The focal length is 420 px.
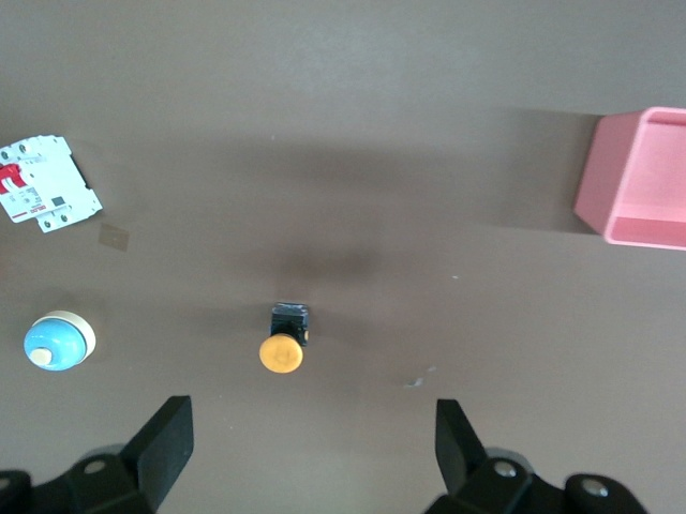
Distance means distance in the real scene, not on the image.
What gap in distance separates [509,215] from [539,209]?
0.098 feet

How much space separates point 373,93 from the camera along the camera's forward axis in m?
0.37

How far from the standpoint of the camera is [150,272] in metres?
0.43

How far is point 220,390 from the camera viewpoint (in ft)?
1.59

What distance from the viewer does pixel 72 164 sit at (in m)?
0.39

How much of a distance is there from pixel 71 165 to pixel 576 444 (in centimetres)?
64.1

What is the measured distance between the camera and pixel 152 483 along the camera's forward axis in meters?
0.12

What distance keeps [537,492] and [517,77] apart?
0.36 meters

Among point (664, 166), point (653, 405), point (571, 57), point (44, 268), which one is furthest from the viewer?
point (653, 405)

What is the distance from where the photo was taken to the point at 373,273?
434 mm

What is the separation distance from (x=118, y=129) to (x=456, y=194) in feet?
1.07

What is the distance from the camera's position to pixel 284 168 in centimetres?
39.8

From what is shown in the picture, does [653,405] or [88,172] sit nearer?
[88,172]

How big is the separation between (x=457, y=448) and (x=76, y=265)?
1.470 feet

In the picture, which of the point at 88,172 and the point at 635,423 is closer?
the point at 88,172

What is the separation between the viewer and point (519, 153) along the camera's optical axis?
0.39 metres

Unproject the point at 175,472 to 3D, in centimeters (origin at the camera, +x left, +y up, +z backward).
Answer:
(5.6, -7.0, -13.5)

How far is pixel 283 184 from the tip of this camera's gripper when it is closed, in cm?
27.7

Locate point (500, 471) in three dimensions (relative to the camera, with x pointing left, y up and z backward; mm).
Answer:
(-38, -53, -103)

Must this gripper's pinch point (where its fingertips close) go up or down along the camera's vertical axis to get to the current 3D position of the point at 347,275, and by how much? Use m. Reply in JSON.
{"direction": "up", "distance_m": 0.042}

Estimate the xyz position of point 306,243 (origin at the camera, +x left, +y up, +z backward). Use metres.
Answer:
(0.040, 0.015, -0.423)

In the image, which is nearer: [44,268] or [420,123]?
[420,123]

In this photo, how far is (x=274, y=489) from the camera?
0.54m

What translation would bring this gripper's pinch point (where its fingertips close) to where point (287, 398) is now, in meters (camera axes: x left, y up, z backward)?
(0.058, -0.106, -0.325)

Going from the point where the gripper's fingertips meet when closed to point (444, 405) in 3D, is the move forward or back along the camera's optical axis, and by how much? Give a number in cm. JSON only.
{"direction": "back", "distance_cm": 2.3}

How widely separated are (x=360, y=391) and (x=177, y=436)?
36.8 centimetres

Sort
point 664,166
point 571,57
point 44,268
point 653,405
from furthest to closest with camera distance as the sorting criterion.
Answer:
point 653,405, point 44,268, point 664,166, point 571,57
